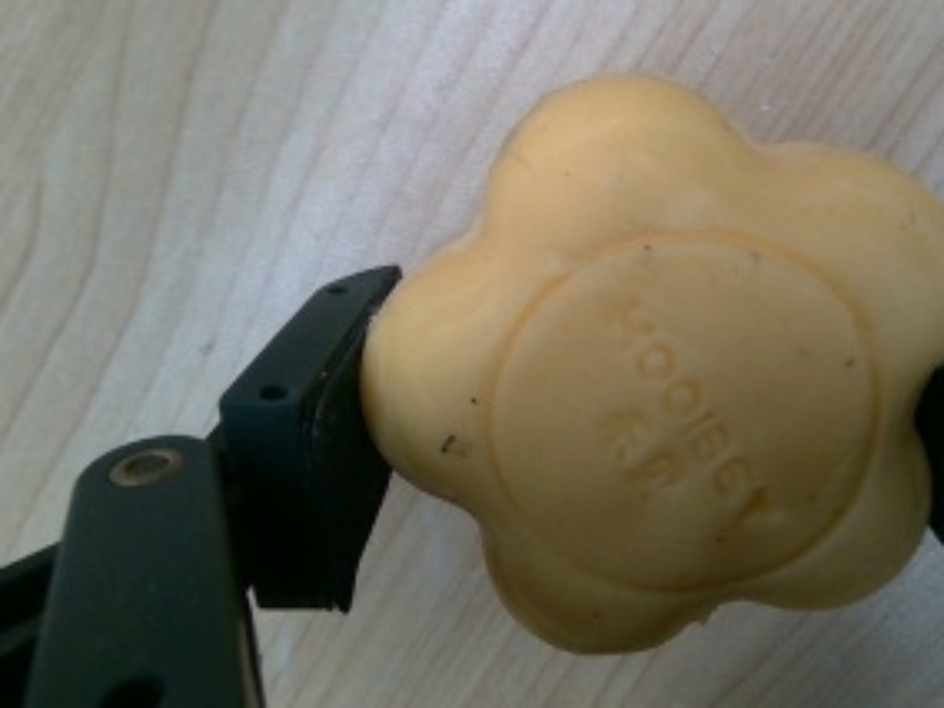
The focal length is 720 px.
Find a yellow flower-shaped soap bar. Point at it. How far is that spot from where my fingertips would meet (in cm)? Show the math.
Where the fingertips would meet: at (626, 322), depth ≈ 11.2 cm
Yellow flower-shaped soap bar: at (656, 354), depth ≈ 6.1 cm
Ahead = object depth - fingertip depth = 6.1 - 11.2 = -5.1 cm
Right of the fingertips ≈ -0.2 cm
Down from the fingertips ≈ 0.2 cm
Total distance = √(ahead² + right² + down²) = √((-5.1)² + (-0.2)² + 0.2²) = 5.1 cm
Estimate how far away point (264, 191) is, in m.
0.109
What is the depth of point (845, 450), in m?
0.063
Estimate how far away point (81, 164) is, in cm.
11.0
